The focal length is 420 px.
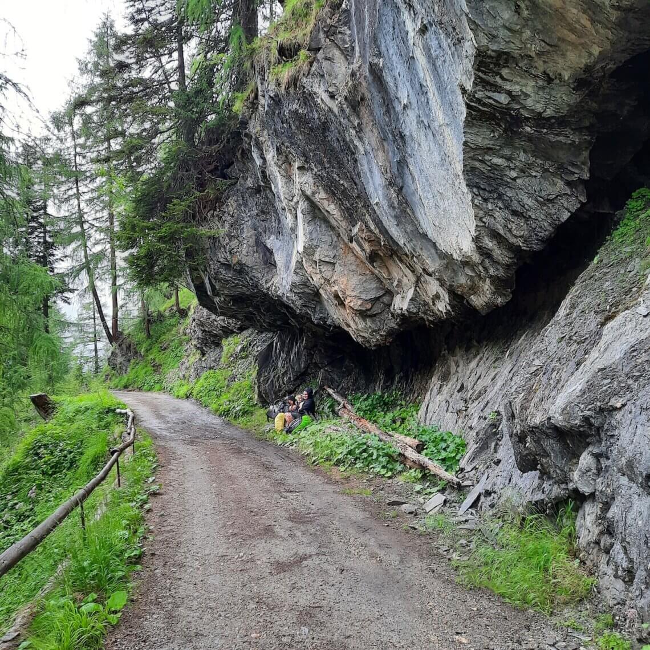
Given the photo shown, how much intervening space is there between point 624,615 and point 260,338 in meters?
18.9

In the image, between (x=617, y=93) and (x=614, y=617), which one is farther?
(x=617, y=93)

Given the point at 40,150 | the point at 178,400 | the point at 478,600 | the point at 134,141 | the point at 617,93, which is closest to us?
the point at 478,600

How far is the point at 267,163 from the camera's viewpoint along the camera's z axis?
1287 centimetres

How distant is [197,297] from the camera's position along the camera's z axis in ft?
59.6

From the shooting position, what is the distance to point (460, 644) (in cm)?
368

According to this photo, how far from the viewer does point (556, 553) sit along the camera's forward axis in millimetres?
4395

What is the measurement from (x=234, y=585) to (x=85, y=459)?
8636 millimetres

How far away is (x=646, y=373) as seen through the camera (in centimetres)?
383

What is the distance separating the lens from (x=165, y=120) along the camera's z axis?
15.4m

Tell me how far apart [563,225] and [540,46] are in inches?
139

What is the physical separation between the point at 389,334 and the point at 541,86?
7.44 meters

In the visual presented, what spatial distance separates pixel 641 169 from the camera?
641 cm

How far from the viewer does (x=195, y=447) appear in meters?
11.9

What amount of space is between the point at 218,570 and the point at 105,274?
26374 millimetres

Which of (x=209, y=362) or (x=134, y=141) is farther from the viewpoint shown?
(x=209, y=362)

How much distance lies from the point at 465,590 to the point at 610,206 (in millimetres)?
5974

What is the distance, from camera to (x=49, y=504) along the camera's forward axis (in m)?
9.42

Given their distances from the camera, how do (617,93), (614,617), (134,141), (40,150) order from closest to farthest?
(614,617), (617,93), (40,150), (134,141)

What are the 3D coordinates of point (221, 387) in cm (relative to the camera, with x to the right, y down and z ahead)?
(-506, 306, 2067)

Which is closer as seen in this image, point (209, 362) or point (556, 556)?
point (556, 556)

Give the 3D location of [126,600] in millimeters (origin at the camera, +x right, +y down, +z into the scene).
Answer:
(-2001, 2778, 4266)

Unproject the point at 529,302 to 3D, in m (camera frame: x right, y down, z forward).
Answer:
(4.20, -0.46, 8.67)
